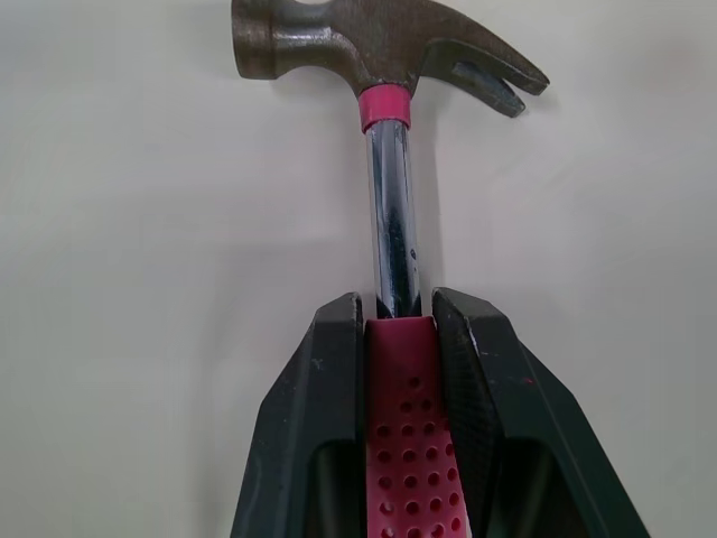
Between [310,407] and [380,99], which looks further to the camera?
[380,99]

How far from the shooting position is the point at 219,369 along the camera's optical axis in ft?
0.325

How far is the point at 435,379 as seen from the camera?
8.6cm

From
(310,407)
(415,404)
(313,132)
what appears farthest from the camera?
(313,132)

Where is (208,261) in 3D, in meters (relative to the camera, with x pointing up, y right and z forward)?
(0.002, -0.036, 0.103)

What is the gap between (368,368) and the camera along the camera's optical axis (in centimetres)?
8.5

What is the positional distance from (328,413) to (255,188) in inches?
2.46

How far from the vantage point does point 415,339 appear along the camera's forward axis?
88 millimetres

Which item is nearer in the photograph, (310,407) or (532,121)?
(310,407)

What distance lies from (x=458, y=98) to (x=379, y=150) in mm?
29

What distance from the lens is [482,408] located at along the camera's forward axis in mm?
63

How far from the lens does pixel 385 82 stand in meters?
0.096

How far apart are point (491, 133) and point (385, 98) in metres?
0.030

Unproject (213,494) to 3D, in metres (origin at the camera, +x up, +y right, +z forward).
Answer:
(-0.049, -0.032, 0.095)

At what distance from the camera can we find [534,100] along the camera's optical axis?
0.358 ft

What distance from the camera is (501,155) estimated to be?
4.22 inches

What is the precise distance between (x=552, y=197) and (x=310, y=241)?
0.197ft

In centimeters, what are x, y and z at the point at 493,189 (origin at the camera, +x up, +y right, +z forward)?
(1.9, 3.2, 10.6)

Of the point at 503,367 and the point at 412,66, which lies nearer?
the point at 503,367

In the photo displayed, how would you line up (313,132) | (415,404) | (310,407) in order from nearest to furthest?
1. (310,407)
2. (415,404)
3. (313,132)

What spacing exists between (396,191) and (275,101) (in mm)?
39

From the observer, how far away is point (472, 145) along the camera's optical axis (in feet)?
0.351

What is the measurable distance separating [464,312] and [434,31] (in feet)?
0.210
